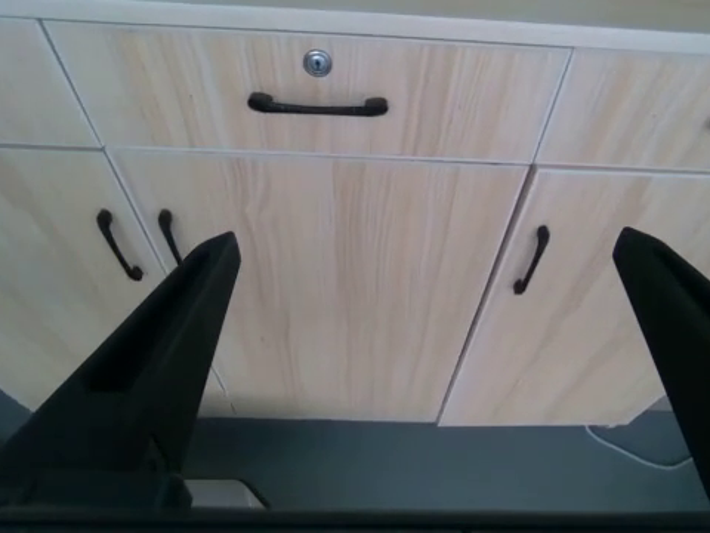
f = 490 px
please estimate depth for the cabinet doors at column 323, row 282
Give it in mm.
Roughly 687mm.
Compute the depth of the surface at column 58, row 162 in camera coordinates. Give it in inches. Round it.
It's 21in away.
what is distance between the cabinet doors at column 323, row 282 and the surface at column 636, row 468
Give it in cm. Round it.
Around 91cm.
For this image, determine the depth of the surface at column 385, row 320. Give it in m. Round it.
The depth is 0.77m.
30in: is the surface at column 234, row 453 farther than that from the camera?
Yes.
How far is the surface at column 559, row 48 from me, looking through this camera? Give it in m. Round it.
About 0.40m.
